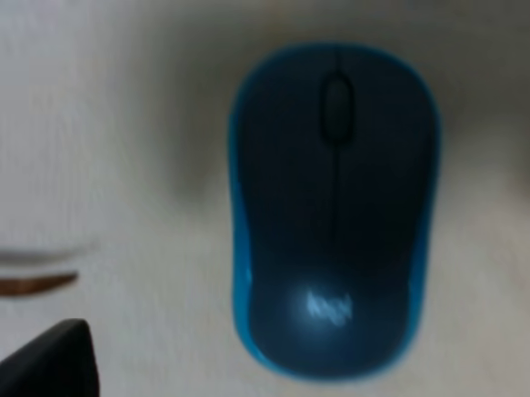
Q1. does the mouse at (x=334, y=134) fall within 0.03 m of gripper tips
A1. no

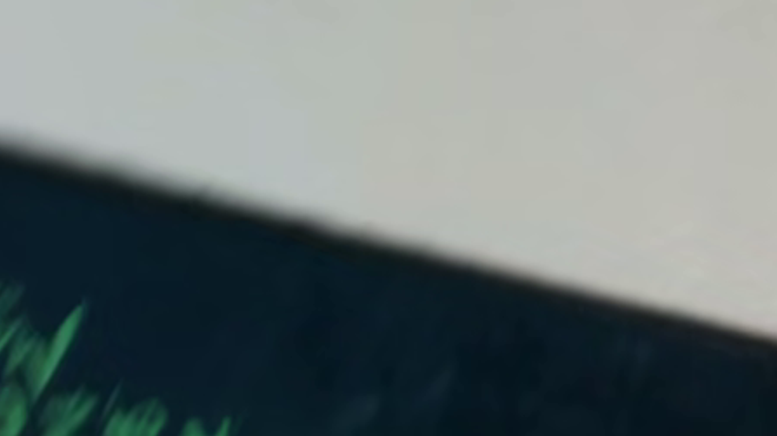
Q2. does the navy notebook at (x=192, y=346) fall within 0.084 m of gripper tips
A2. no

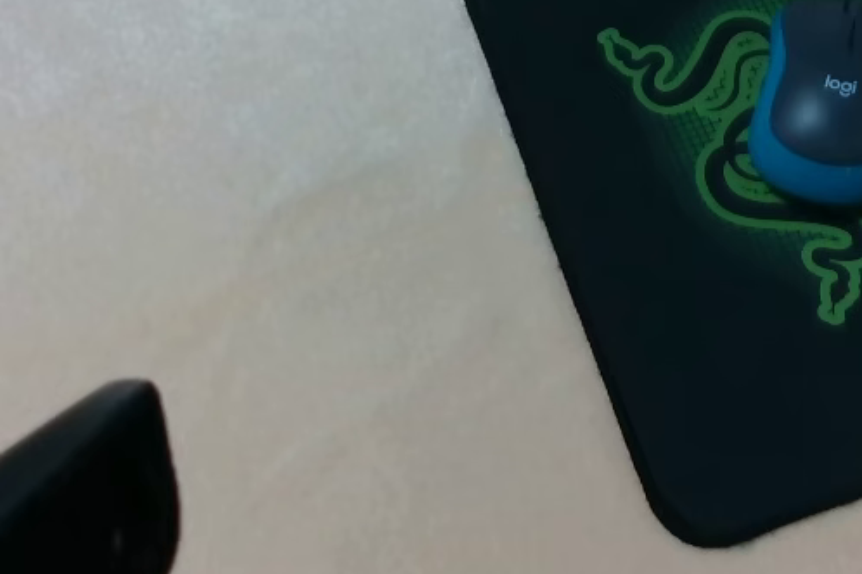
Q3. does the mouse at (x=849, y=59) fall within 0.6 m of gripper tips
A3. yes

